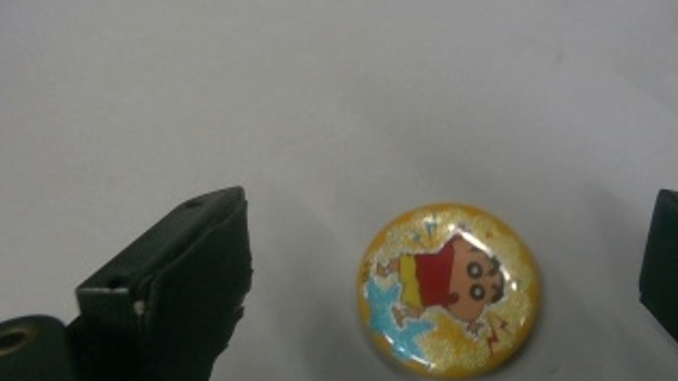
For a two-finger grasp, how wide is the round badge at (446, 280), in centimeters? 4.4
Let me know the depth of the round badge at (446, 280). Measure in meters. 0.114
